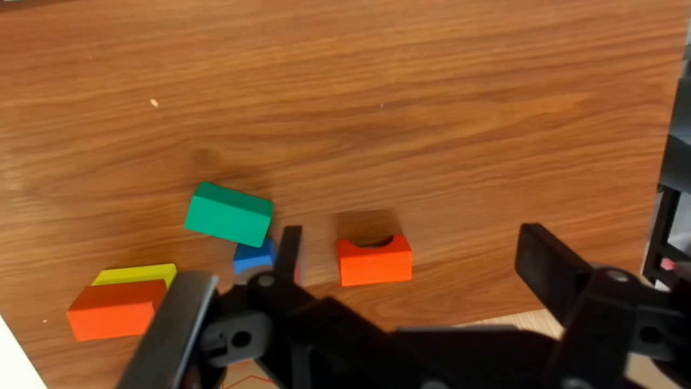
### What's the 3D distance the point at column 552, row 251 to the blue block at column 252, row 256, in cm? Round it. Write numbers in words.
Twenty-three centimetres

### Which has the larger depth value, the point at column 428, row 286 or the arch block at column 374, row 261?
The point at column 428, row 286

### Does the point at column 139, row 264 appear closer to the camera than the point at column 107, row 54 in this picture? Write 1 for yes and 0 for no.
0

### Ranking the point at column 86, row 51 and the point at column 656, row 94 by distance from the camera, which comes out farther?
The point at column 656, row 94

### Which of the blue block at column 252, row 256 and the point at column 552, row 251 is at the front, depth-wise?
The point at column 552, row 251

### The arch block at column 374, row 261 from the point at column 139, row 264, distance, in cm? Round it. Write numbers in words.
Twenty centimetres

